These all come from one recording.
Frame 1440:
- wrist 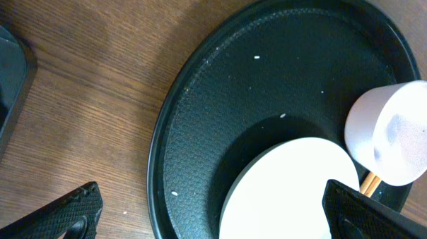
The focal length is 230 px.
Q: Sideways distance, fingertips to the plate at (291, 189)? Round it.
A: 9 centimetres to the right
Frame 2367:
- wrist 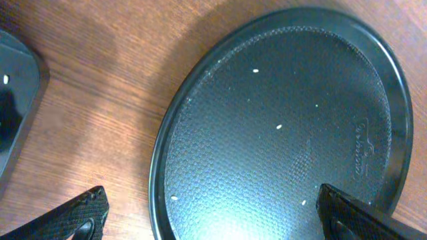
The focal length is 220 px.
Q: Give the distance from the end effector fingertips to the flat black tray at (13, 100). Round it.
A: 17 centimetres
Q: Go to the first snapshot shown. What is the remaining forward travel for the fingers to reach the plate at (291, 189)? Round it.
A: 13 centimetres
